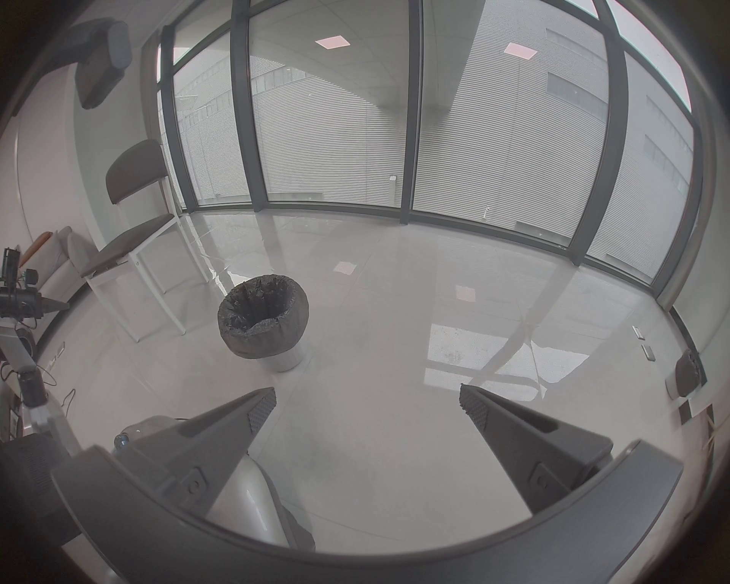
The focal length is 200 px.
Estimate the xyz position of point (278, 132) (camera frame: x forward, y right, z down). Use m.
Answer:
(1.337, -0.739, -1.401)

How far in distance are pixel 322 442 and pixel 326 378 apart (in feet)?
0.618

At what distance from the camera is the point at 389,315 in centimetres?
75.9

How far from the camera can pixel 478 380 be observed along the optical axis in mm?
539

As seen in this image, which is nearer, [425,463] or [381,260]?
[425,463]

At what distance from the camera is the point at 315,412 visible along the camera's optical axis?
19.23 inches

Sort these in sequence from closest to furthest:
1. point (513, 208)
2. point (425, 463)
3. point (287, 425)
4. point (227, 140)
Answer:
point (425, 463) < point (287, 425) < point (513, 208) < point (227, 140)

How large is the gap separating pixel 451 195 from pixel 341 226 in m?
0.832

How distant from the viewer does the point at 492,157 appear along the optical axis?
38.65 inches

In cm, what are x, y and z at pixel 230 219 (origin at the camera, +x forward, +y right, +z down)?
(166.5, -132.4, -74.1)

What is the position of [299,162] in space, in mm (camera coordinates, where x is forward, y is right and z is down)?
(1477, -563, -1146)

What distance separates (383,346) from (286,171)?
177.2 centimetres

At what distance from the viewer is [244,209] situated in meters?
1.867

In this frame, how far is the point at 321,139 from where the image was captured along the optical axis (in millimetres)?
1300

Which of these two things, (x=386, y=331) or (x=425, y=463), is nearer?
(x=425, y=463)

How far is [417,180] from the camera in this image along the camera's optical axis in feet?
4.157

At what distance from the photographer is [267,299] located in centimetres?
57.6

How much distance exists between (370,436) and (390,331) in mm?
355

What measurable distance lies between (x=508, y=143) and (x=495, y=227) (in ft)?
1.987

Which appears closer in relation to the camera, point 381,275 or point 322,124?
point 381,275

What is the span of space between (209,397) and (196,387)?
2.96 inches

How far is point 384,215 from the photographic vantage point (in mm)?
1504

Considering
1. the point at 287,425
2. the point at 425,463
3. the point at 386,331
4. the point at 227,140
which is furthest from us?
the point at 227,140
